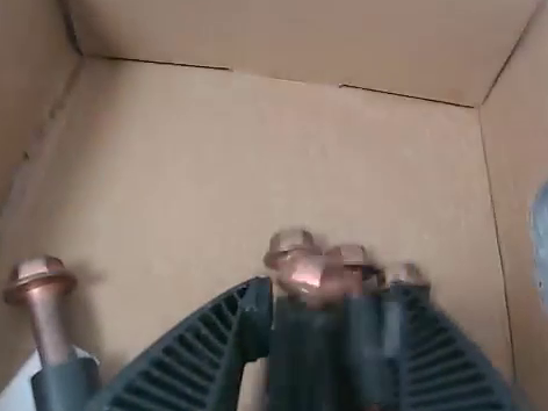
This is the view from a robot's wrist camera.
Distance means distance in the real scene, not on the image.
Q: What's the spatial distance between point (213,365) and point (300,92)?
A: 0.160 m
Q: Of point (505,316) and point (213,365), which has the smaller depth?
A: Point (213,365)
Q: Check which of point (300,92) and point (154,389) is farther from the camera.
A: Point (300,92)
